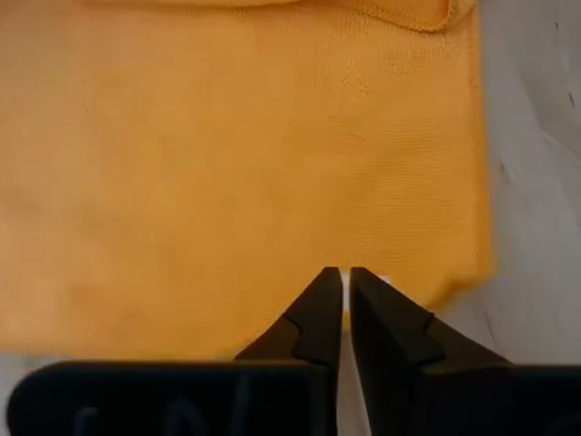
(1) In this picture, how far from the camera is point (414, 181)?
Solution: Maybe 161 millimetres.
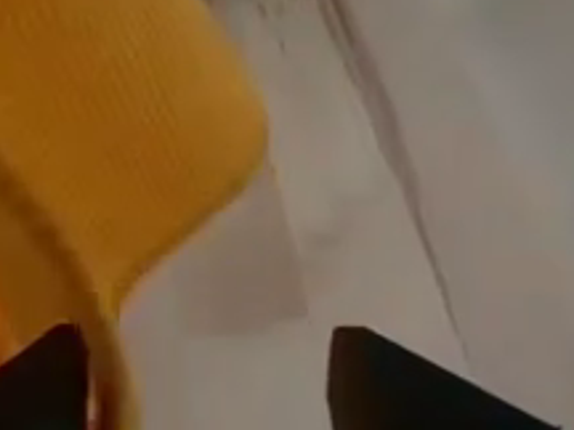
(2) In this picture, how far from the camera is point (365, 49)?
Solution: Maybe 401 millimetres.
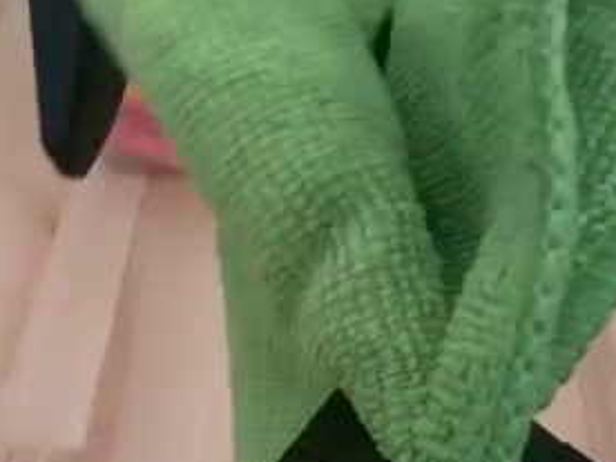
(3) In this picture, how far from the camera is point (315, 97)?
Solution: Maybe 105 millimetres.
